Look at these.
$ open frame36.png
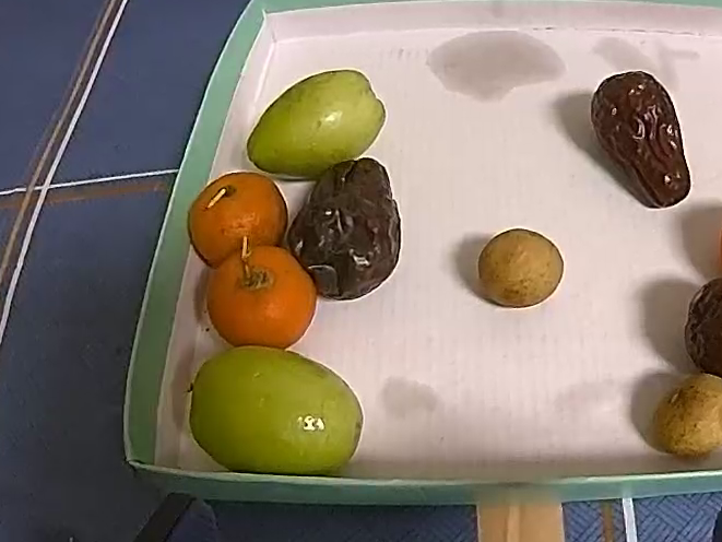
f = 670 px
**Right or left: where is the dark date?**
right

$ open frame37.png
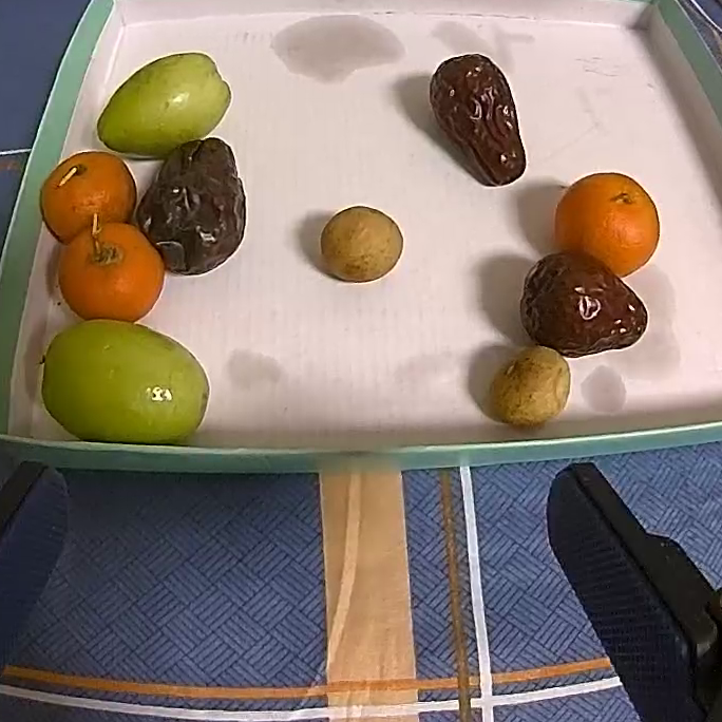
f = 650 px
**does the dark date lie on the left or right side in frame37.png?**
right

